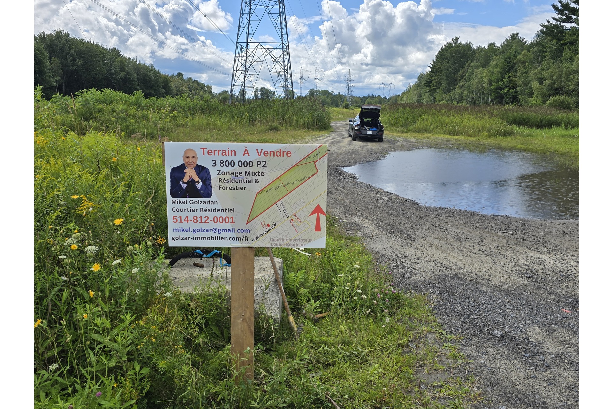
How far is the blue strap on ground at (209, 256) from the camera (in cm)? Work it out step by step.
Edge pixels: (196, 249), (230, 266)
Actual size ~ 33.1 cm
Apparent size = sqrt((230 - 196)**2 + (266 - 249)**2) = 38 px
Focal length ~ 390 px
Distance from the camera = focal length * actual size / apparent size = 390 * 33.1 / 38 = 339.7 cm
